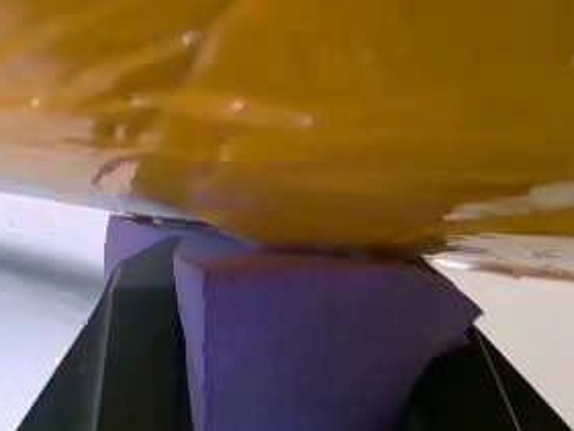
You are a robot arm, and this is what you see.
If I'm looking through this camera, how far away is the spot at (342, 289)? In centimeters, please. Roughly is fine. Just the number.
7

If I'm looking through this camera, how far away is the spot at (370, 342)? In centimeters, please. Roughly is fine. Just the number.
7

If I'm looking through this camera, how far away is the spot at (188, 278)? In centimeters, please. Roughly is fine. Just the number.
7

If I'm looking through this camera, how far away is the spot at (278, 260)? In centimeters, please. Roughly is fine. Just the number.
7

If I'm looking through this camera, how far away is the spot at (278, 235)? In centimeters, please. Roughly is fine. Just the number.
7

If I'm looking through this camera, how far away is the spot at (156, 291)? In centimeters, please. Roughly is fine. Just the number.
8

